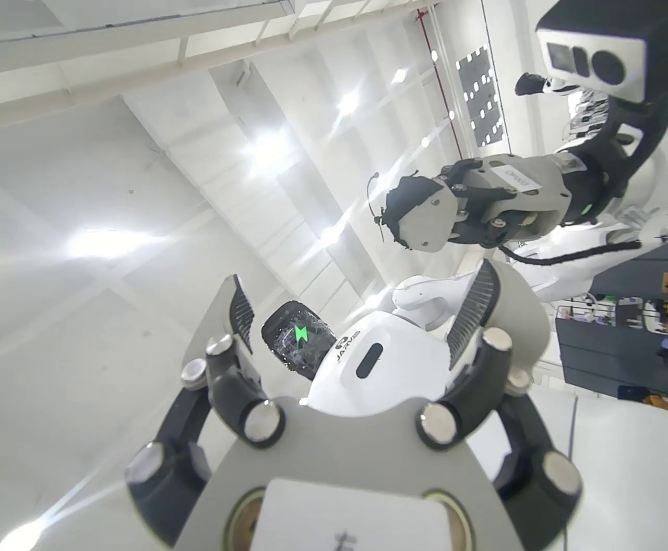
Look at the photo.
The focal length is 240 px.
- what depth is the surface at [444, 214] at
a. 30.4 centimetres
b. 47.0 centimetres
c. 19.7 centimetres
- c.
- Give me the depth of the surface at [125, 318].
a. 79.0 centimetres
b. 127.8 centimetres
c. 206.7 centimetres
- c.
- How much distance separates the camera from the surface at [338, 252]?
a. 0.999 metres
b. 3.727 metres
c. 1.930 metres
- b.
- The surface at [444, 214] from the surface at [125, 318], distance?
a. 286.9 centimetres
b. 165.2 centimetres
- a.
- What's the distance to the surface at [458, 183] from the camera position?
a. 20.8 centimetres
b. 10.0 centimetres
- a.
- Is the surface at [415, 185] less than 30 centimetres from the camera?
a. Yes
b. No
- a.
